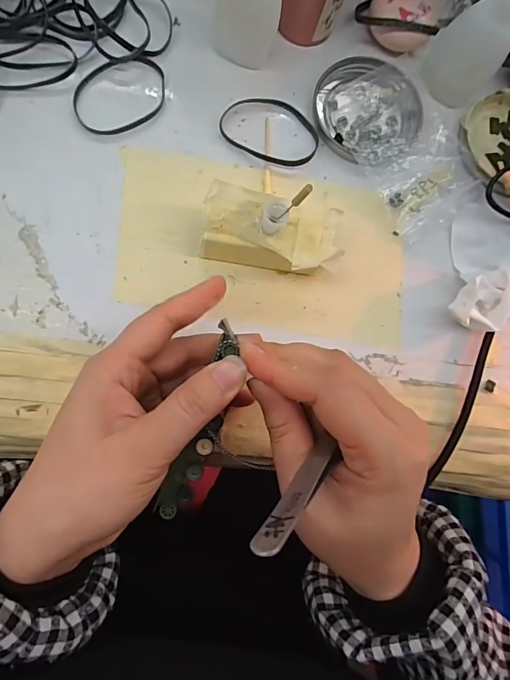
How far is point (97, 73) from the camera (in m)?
0.274
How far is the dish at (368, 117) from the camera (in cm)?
28.9
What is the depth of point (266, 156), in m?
0.283
